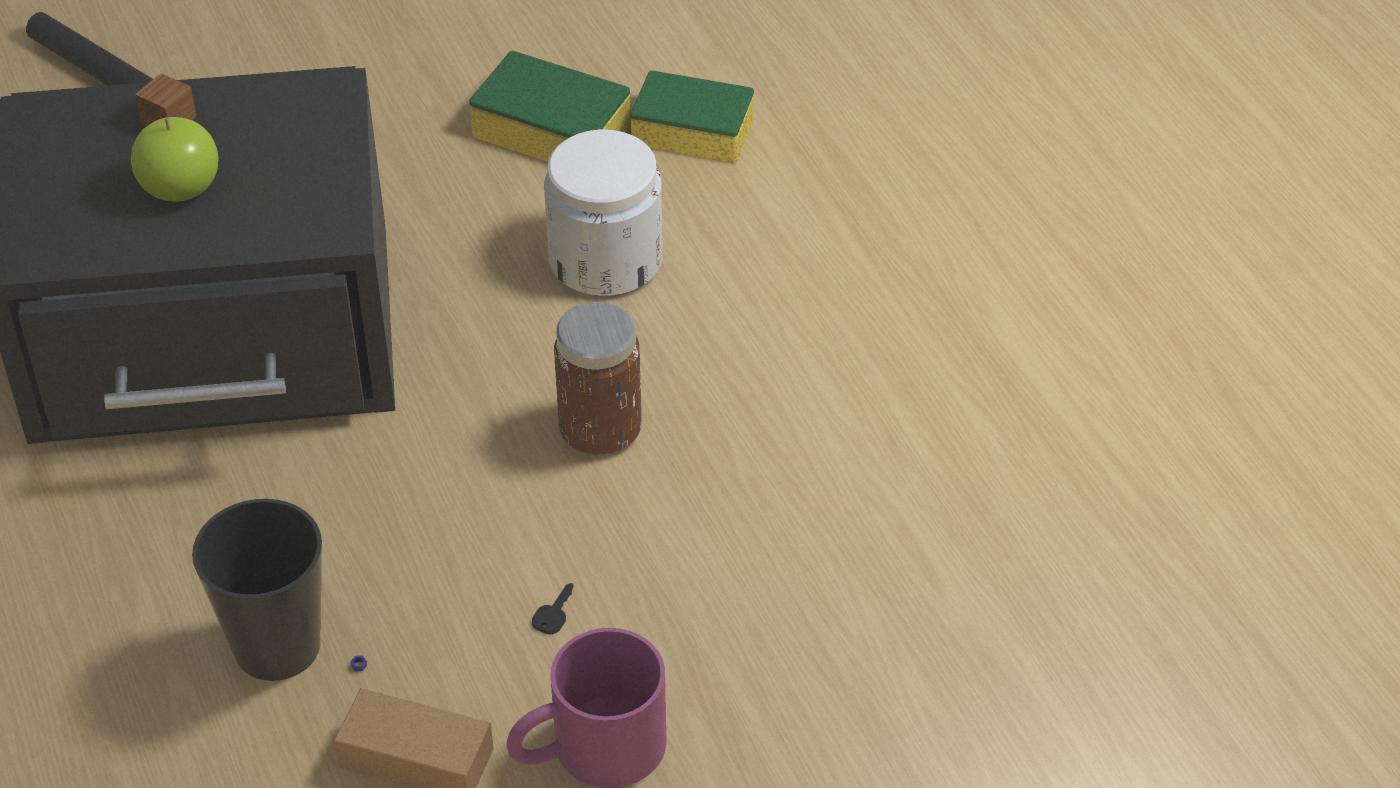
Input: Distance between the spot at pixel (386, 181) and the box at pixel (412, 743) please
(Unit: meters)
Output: 0.58 m
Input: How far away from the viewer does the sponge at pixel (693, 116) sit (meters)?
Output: 2.06 m
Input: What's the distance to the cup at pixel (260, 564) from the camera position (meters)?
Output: 1.73 m
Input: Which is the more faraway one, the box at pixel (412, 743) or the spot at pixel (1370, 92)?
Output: the spot at pixel (1370, 92)
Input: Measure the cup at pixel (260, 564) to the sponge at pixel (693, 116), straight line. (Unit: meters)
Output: 0.56 m
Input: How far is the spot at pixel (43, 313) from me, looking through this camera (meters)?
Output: 1.76 m
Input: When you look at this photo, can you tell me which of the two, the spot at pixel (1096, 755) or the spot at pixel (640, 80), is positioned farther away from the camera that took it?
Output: the spot at pixel (640, 80)
